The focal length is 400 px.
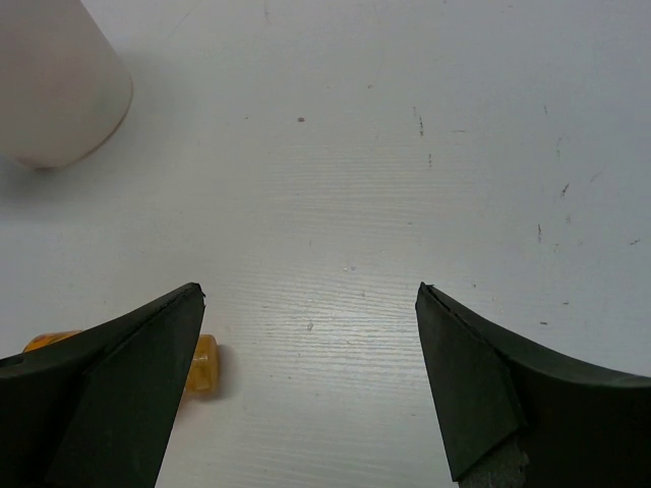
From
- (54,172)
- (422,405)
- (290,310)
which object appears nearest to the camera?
(422,405)

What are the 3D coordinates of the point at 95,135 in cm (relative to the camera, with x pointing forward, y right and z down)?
(39.8, -23.3, -11.6)

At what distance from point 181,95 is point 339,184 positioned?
208 mm

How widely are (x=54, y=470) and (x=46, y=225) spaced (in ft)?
1.257

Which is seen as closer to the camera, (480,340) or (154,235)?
(480,340)

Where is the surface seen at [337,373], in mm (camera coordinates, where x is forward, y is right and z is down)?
(285, 8, 88)

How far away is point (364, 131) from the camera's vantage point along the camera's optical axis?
36.1 centimetres

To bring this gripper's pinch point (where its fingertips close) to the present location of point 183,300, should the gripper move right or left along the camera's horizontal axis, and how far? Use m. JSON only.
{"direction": "left", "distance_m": 0.040}

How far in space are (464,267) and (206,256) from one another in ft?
0.685

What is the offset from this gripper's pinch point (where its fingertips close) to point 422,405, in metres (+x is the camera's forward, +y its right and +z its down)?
(0.119, 0.072, 0.088)

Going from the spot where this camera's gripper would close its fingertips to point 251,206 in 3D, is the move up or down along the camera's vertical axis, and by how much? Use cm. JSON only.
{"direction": "up", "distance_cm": 5.4}

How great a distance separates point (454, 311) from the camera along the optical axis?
0.113 m

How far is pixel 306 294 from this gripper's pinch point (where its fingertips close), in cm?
16.3

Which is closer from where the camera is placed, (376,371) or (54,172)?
(376,371)

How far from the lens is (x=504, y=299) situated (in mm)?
286

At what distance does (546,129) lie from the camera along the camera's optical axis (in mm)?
332

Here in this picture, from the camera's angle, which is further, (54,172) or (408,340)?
(54,172)

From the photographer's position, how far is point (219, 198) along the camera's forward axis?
35.9 cm

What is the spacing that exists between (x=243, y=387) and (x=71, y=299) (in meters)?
0.179

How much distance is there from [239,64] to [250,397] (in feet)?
1.091

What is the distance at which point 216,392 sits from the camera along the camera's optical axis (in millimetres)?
293

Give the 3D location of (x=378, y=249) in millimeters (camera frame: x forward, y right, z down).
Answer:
(316, 42, 0)

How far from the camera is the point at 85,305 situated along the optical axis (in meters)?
0.339

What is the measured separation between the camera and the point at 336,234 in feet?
1.073

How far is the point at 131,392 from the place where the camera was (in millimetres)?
96

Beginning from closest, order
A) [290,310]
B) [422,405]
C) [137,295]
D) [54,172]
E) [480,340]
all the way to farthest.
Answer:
1. [480,340]
2. [422,405]
3. [290,310]
4. [137,295]
5. [54,172]

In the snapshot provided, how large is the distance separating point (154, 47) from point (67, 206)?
0.689 ft
